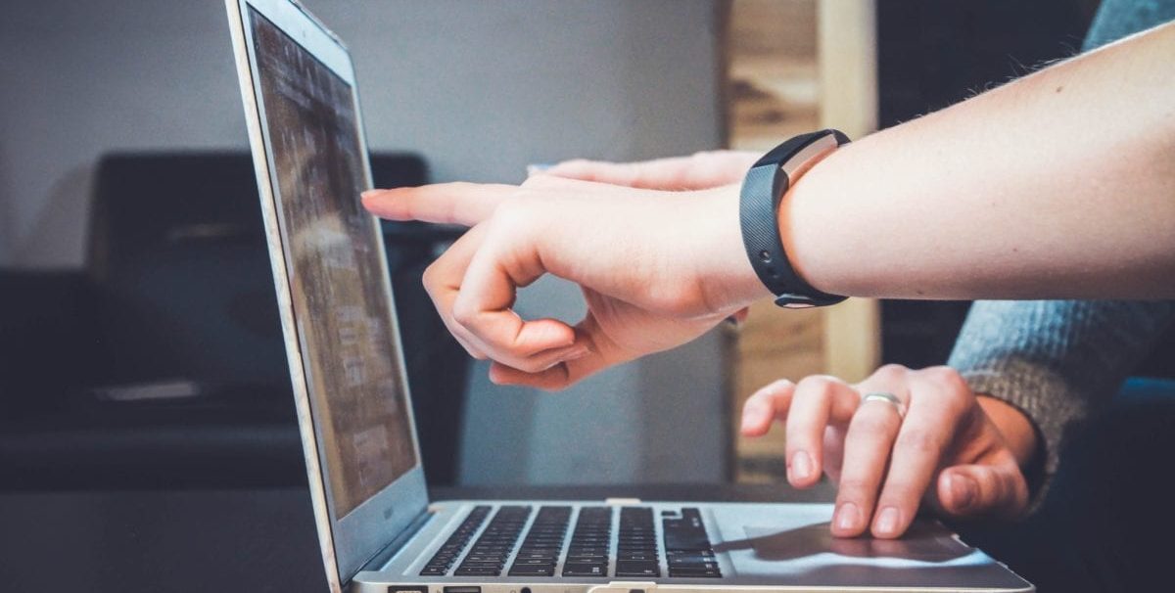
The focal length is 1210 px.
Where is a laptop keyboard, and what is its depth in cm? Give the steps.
Location: (581, 545)
Edge pixels: (437, 550), (710, 542)
Apparent size = √((710 - 437)² + (550 - 542)²) = 273 px
Actual size ≈ 9.7 cm
Distance = focal length · actual size / apparent size = 1210 · 9.7 / 273 = 43.0 cm
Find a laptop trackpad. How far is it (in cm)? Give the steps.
Location: (835, 556)
Edge pixels: (713, 539), (991, 565)
Apparent size = √((991 - 713)² + (565 - 539)²) = 279 px
Actual size ≈ 9.9 cm
Distance = focal length · actual size / apparent size = 1210 · 9.9 / 279 = 42.9 cm
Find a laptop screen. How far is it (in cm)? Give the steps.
Location: (334, 270)
Edge pixels: (263, 17), (376, 492)
Apparent size = √((376 - 263)² + (492 - 17)²) = 488 px
Actual size ≈ 18.4 cm
Distance = focal length · actual size / apparent size = 1210 · 18.4 / 488 = 45.6 cm
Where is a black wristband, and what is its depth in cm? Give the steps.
Location: (768, 216)
Edge pixels: (776, 303), (791, 139)
Apparent size = √((791 - 776)² + (303 - 139)²) = 165 px
Actual size ≈ 5.4 cm
Distance = focal length · actual size / apparent size = 1210 · 5.4 / 165 = 39.6 cm
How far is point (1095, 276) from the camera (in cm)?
34.7
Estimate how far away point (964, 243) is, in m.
0.358
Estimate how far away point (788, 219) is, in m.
0.392
